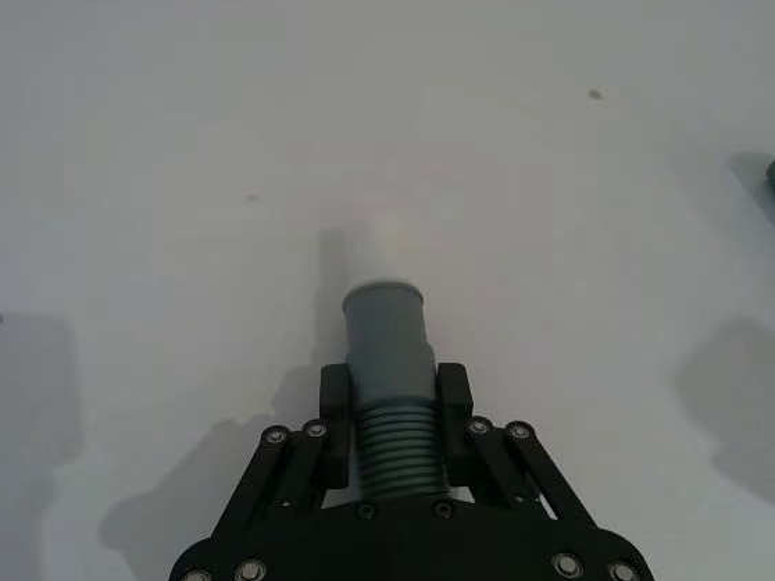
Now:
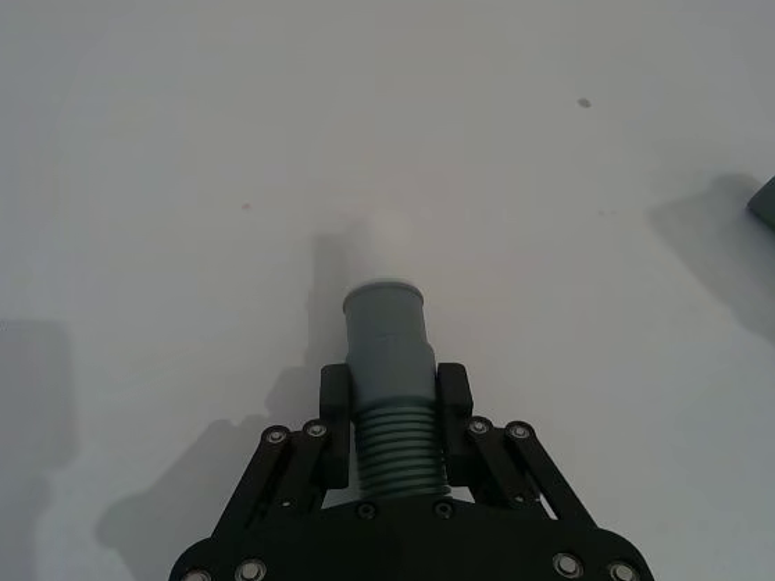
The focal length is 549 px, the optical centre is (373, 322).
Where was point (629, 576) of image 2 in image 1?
on the gripper
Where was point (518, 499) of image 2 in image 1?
on the gripper
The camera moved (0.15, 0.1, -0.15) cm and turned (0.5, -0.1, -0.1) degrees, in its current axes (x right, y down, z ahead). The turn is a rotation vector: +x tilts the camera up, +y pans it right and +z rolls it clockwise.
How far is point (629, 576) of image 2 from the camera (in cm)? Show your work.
Match in image 1: it moves with the camera, so can't triangulate
Estimated depth ≈ 10.3 cm
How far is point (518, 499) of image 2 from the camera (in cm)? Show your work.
Match in image 1: it moves with the camera, so can't triangulate
Estimated depth ≈ 12.9 cm
